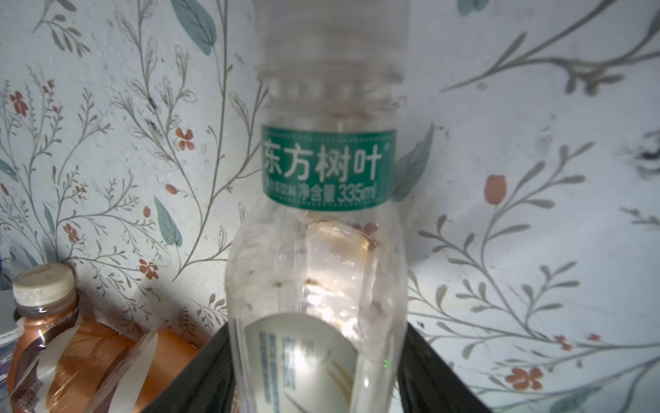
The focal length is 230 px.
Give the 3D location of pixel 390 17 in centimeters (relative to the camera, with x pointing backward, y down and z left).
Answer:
(-7.8, -5.8, -2.4)

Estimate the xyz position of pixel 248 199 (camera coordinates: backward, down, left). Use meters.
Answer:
(-0.123, -0.001, 0.038)

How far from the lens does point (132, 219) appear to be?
157mm

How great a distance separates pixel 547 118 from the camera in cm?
7.6

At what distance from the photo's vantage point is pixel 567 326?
0.320 feet

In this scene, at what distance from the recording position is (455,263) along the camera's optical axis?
0.10 metres

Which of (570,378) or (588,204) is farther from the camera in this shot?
(570,378)

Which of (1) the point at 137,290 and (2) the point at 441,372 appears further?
(1) the point at 137,290

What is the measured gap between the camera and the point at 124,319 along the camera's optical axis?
212mm

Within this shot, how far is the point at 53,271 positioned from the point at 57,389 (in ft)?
0.28

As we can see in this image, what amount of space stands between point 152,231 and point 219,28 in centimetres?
12.5

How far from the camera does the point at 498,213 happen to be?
0.295 ft

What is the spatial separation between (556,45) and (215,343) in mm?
140

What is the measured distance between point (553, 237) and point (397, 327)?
67 millimetres

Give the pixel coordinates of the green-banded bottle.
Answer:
(328, 168)

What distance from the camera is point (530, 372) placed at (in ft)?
0.36

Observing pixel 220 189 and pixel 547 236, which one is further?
pixel 220 189

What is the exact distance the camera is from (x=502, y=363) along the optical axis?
0.371 ft
